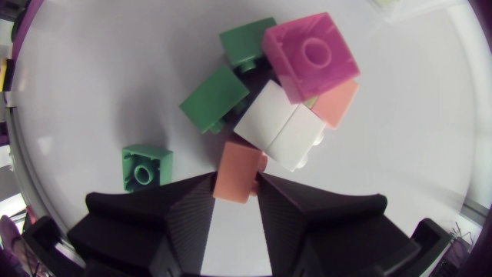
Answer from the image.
Q1. In this picture, how far from the camera is the green brick at (221, 92) in cm? No need to be exact.
A1. 8 cm

Q2. How wide is the green brick at (221, 92), for grasping purposes in cm? No need to be exact.
A2. 2 cm

Q3. Along whichever side is longest, how long is the green brick at (221, 92) in cm? No need to be exact.
A3. 3 cm

